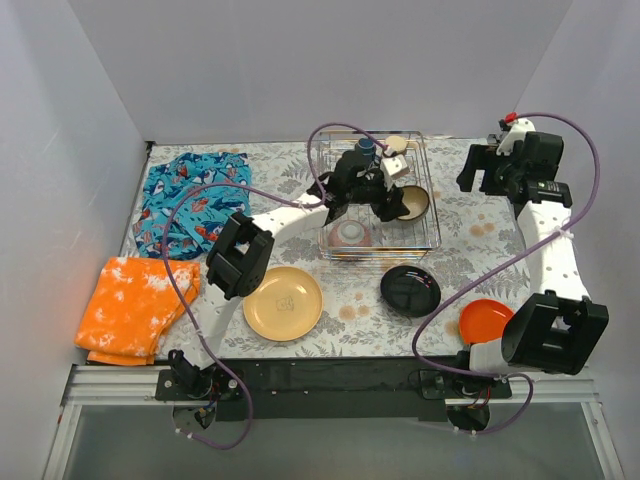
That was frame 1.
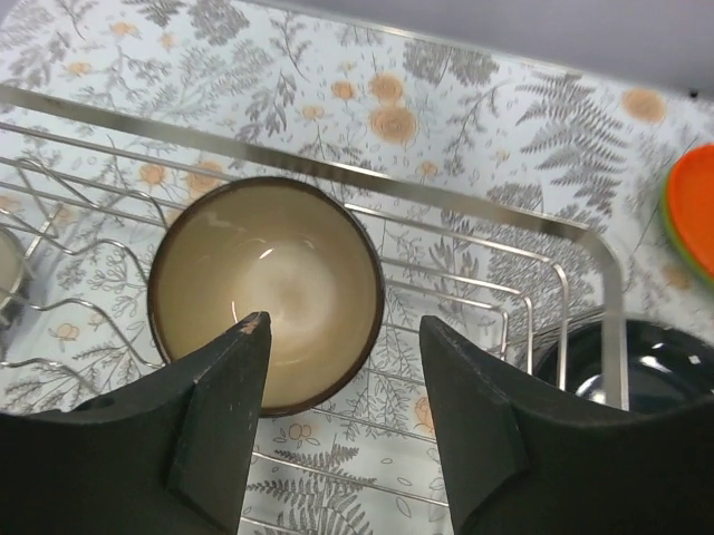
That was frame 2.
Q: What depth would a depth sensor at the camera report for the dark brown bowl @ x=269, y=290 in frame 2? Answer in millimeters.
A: That's 219 millimeters.
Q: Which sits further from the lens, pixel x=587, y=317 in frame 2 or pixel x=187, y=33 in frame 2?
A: It's pixel x=187, y=33 in frame 2.
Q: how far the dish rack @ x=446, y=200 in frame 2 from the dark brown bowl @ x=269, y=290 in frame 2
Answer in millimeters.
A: That's roughly 98 millimeters.
